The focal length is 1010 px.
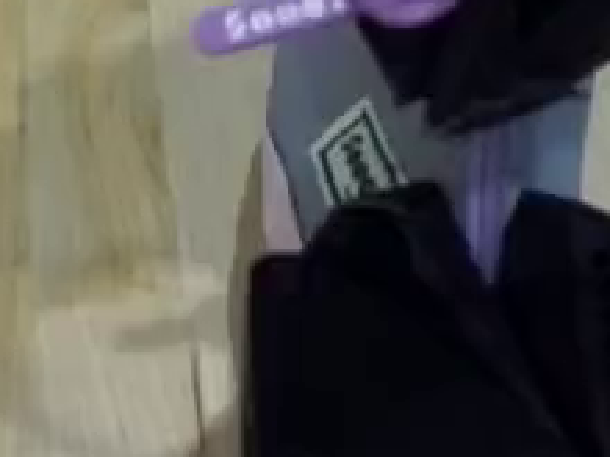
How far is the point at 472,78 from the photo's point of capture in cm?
16.3

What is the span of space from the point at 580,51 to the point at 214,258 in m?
0.184

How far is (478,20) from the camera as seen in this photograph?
6.21 inches

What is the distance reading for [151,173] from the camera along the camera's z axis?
0.330 metres

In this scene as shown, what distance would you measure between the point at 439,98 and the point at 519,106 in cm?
1.4

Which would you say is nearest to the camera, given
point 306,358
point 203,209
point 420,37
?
point 306,358

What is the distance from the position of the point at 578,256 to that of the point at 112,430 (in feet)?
0.517

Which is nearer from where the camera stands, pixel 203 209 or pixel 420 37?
pixel 420 37

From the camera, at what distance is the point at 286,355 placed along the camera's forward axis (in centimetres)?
14.5

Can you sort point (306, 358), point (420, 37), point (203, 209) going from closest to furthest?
point (306, 358), point (420, 37), point (203, 209)

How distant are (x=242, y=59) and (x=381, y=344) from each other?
22.9 cm

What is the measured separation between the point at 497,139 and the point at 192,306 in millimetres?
150

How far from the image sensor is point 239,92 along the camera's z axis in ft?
1.159

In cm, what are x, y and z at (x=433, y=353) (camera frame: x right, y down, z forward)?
(1.8, 1.7, 14.7)

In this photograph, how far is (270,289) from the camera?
0.510 feet

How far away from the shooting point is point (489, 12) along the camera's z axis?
0.511ft

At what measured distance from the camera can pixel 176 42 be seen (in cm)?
36.1

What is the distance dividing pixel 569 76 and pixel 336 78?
0.065 metres

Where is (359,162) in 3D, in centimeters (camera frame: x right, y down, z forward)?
(1.1, -1.4, 21.0)

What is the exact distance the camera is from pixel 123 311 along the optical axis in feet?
0.993

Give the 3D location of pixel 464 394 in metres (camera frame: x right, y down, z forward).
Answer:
(0.021, 0.022, 0.141)

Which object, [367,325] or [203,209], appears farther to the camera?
[203,209]
